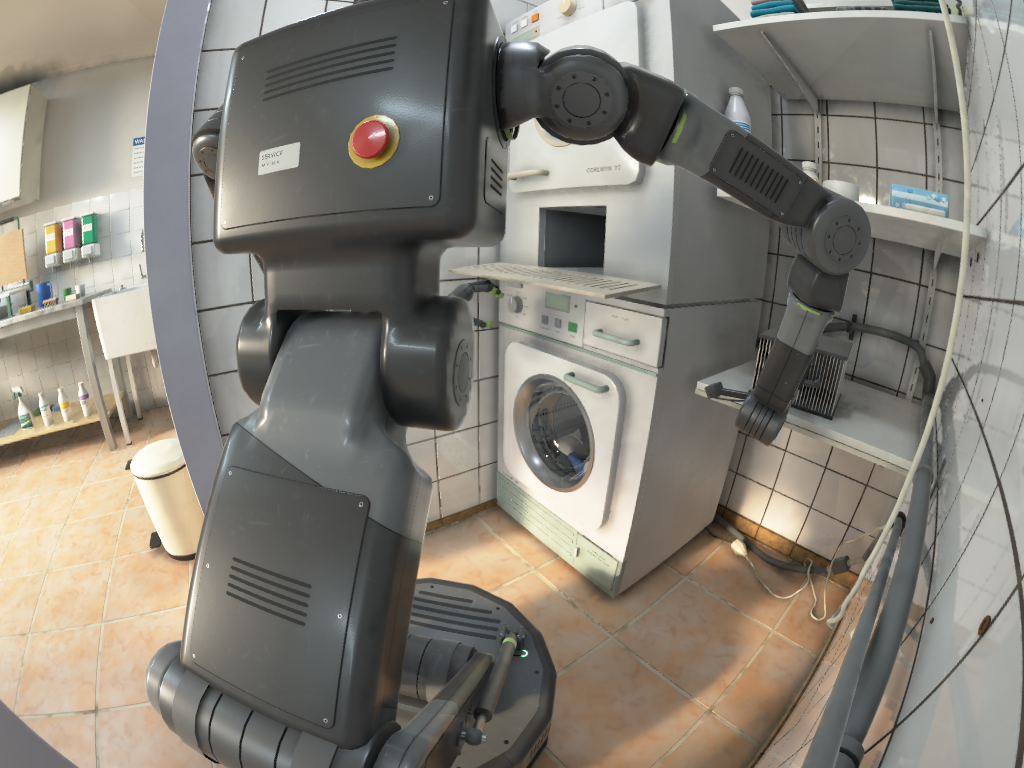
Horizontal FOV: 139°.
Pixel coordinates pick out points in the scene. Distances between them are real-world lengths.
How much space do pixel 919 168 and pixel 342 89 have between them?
135.4 centimetres

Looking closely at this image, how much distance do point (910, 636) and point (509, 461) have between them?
47.43 inches

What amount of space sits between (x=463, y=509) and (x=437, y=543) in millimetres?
176

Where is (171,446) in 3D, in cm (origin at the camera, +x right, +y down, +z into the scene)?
(-112.9, 20.7, 107.6)

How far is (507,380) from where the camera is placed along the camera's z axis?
129.0 cm

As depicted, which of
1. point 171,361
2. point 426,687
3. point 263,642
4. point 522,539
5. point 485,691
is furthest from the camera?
point 522,539

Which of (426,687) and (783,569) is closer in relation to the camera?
(426,687)

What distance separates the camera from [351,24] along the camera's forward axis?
0.262m

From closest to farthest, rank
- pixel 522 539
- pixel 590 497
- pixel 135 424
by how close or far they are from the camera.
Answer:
1. pixel 590 497
2. pixel 522 539
3. pixel 135 424

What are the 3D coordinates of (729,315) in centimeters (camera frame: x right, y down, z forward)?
(57.9, -18.2, 101.6)

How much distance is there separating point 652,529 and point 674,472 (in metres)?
0.179

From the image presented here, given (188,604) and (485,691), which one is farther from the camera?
(485,691)

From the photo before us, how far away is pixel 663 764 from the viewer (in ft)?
2.003

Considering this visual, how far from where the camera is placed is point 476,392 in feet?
4.494

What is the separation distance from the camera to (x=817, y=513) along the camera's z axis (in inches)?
44.03

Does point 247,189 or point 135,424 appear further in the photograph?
point 135,424

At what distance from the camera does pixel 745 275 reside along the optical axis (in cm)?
102.3

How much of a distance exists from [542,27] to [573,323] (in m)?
0.851

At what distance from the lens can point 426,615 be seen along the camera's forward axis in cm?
78.0

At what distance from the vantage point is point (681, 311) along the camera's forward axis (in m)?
0.861

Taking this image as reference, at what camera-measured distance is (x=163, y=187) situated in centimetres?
62.4

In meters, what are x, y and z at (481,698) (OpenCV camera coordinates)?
(-0.039, 0.407, 0.442)

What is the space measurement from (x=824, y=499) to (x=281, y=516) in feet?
4.854
